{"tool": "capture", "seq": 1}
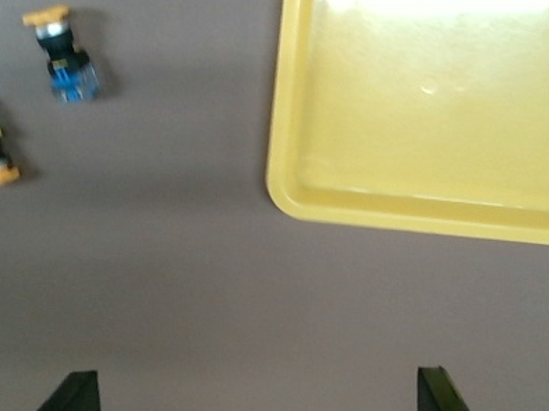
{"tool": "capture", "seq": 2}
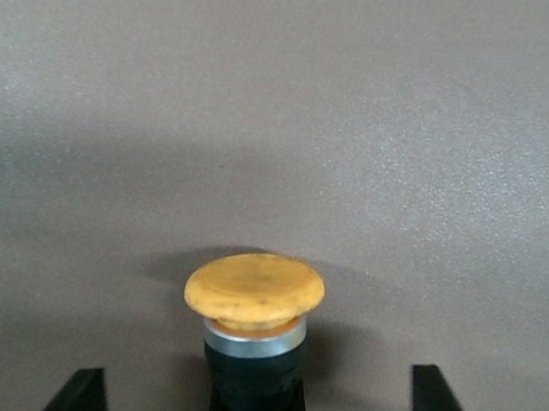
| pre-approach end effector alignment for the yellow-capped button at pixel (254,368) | left by 0.0 cm; up by 1.3 cm |
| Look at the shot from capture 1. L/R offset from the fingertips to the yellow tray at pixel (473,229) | right by 17.8 cm |
